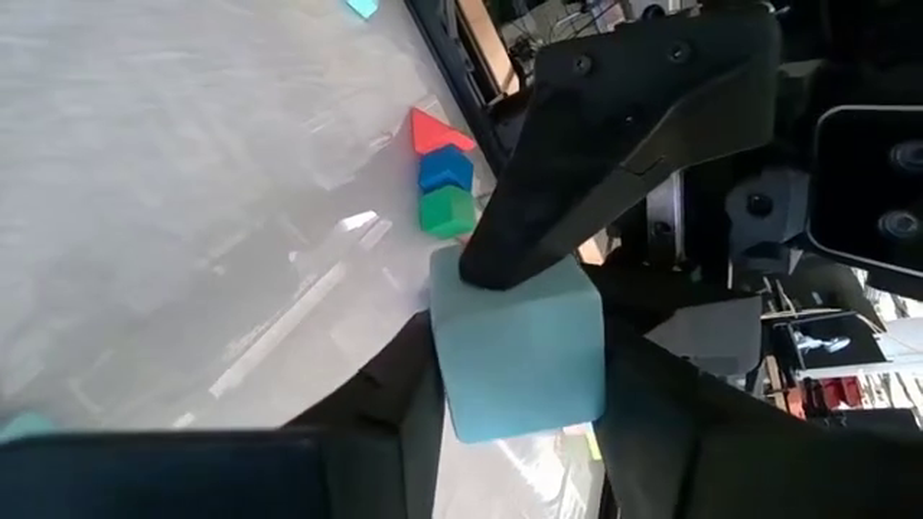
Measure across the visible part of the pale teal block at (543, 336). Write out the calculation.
Real size ≈ 3.0 cm
Edges: (436, 346), (603, 332)
Size in the image = sqrt((603 - 436)^2 + (346 - 332)^2) = 168 px
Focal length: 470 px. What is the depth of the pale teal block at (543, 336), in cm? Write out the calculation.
Depth = focal length * real size / size in the image = 470 * 3.0 / 168 = 8.4 cm
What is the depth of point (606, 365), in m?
0.09
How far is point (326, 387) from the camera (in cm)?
24.9
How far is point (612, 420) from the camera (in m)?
0.08
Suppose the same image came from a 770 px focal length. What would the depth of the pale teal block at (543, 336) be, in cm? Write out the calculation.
Depth = focal length * real size / size in the image = 770 * 3.0 / 168 = 13.8 cm
